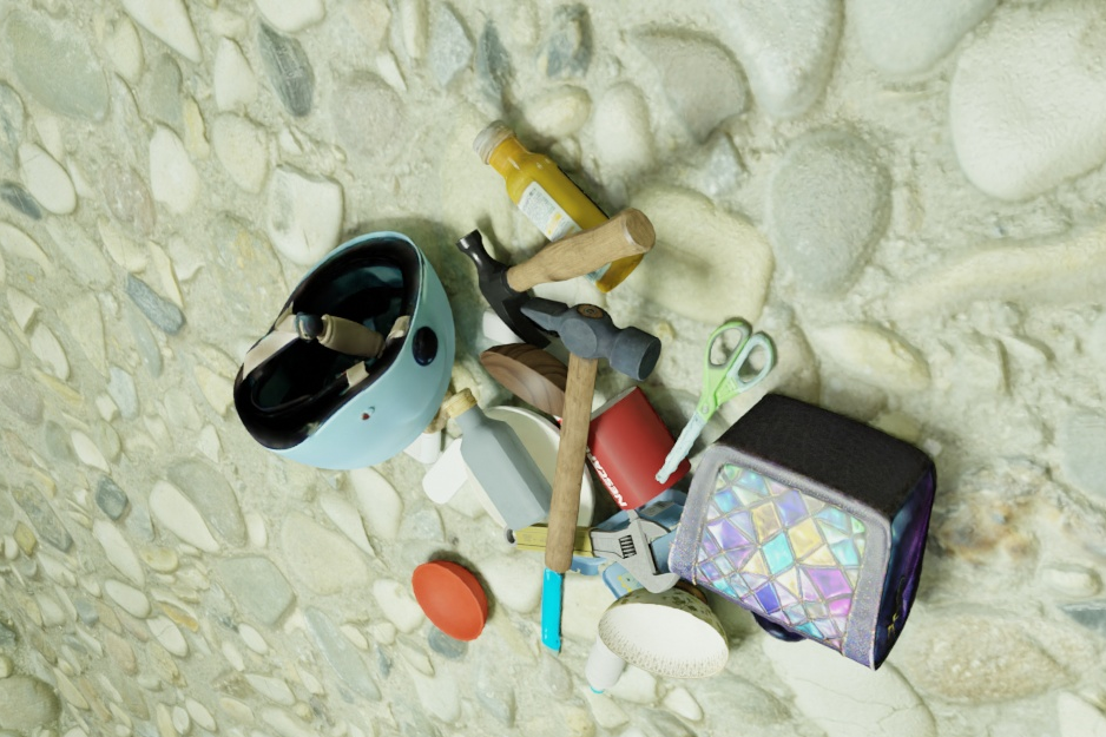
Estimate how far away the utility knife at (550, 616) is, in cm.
131.8
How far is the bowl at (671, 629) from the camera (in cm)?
115.9
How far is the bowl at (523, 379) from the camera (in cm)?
108.2
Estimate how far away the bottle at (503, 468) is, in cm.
117.2
